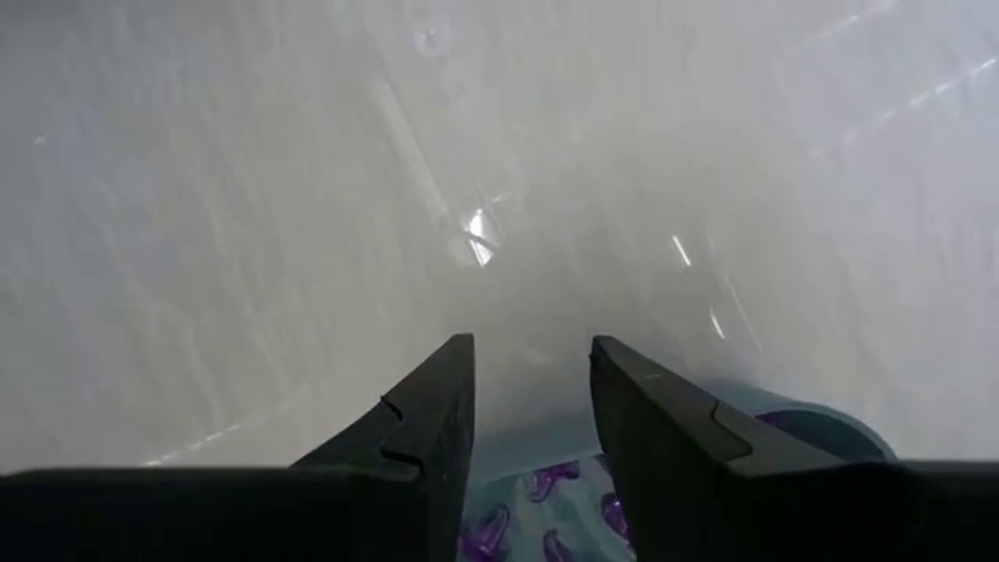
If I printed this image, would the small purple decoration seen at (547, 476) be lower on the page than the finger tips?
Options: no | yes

yes

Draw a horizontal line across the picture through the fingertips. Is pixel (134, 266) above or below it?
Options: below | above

above

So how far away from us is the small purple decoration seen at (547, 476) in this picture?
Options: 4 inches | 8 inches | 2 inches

8 inches

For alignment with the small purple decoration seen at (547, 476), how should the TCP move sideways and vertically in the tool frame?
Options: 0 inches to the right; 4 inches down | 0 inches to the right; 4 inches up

0 inches to the right; 4 inches down

